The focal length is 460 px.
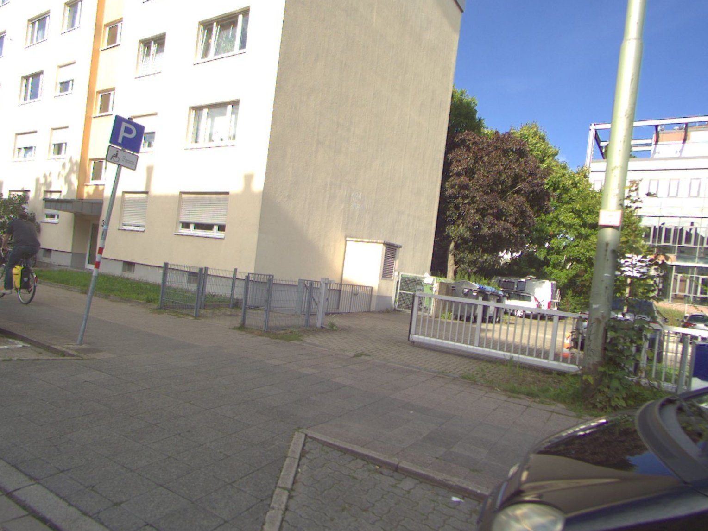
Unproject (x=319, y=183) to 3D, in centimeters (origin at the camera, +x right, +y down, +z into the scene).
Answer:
(-117, -262, 1533)

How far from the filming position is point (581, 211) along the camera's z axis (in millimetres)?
32601

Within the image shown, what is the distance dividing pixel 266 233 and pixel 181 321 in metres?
4.56

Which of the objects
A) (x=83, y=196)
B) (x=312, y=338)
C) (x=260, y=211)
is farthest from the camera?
(x=83, y=196)

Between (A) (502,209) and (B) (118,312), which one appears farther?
(A) (502,209)

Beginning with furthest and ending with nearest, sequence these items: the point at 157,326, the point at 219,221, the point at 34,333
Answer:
the point at 219,221
the point at 157,326
the point at 34,333

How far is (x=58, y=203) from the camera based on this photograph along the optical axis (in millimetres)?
17699

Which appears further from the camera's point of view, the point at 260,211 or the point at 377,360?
the point at 260,211

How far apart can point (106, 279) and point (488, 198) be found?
16.7 meters

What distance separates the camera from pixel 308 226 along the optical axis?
1504 cm

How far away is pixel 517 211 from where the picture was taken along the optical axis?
23.0m

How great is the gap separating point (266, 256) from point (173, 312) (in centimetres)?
361

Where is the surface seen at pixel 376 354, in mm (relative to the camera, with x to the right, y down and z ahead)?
(412, 1588, 8441)

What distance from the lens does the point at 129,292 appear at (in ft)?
40.5

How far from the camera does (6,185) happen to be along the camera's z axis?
23186 millimetres

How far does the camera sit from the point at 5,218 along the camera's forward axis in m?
20.6

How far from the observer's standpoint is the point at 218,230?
14454 mm

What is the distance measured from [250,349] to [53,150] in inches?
753

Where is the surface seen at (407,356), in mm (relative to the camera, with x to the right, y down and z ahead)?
(1007, 1654, 8585)

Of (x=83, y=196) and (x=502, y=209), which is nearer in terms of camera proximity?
(x=83, y=196)

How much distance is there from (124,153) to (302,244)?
854 cm

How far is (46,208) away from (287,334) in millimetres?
17779

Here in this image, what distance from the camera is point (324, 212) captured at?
51.6ft
